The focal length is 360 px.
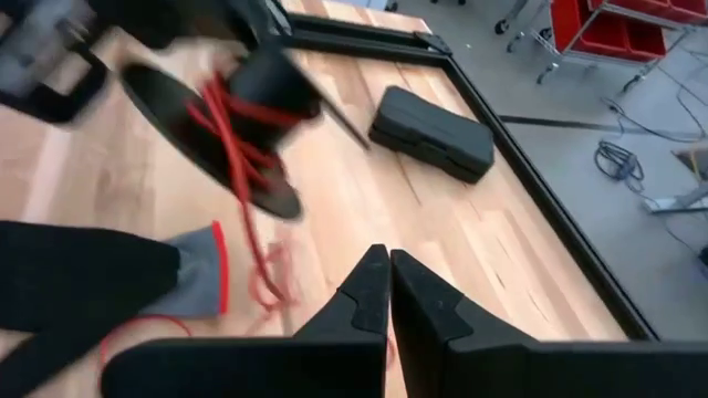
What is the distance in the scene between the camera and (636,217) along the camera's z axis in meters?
1.971

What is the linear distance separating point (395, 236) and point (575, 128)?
2.573 m

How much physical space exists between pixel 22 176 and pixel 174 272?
15.8 centimetres

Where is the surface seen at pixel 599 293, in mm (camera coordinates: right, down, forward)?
(279, 106, 407)

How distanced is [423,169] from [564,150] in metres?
2.121

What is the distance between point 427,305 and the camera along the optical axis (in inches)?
2.76

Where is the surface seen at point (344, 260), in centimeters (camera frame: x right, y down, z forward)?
(-1.0, 5.5, 33.3)

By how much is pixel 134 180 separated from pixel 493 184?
0.413m

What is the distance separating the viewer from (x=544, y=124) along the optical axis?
231.8 centimetres

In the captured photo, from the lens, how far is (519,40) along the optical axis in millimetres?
2960

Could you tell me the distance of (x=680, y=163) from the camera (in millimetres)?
2594

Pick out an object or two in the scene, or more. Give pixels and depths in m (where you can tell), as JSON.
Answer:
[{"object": "black spool", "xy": [263, 91]}, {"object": "dark case", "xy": [430, 132], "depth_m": 0.436}]

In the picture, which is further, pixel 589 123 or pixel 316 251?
pixel 589 123

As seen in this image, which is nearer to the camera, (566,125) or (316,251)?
(316,251)

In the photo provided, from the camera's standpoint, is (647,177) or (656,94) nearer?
(647,177)

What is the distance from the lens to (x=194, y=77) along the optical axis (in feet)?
1.390

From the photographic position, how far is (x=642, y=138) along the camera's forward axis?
2.657m

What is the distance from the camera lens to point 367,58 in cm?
57.8
